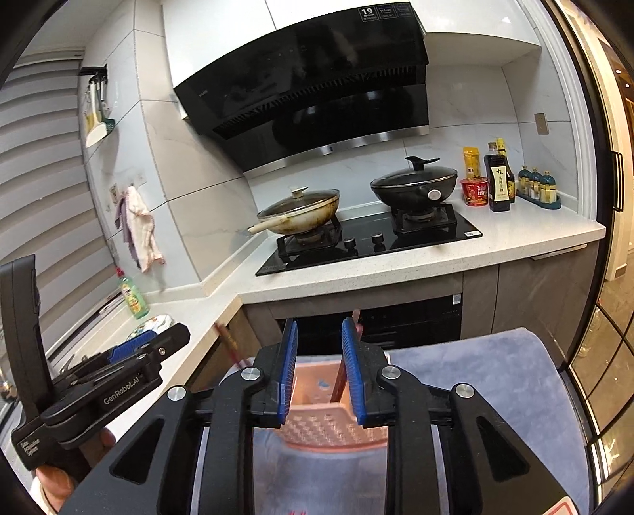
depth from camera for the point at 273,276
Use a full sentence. The distance from the camera to the point at 273,276 comes out to 0.801m.
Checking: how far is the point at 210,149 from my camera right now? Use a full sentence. The camera sees the point at 210,149 at a depth of 0.908m.
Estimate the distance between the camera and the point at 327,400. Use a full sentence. Measured from the camera, the point at 327,400 is 0.318m away.
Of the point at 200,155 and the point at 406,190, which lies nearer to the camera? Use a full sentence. The nearer to the camera, of the point at 200,155 and the point at 406,190, is the point at 406,190.
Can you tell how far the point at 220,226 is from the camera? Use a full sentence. The z-distance from the camera to the point at 220,226 is 0.942m.
